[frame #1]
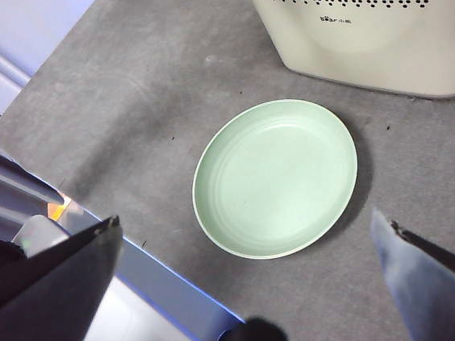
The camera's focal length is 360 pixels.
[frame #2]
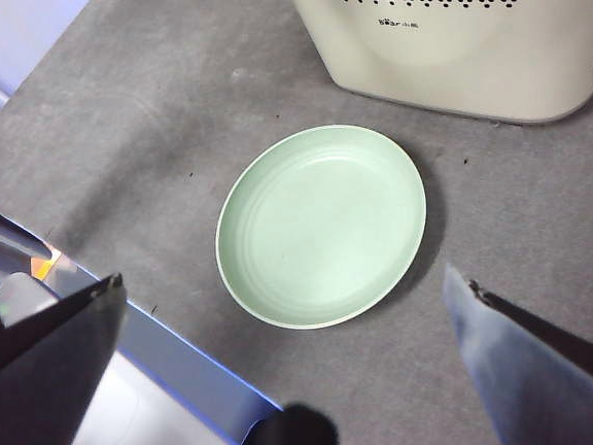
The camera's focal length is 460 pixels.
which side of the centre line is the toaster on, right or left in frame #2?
Right.
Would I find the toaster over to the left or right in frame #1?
Right.
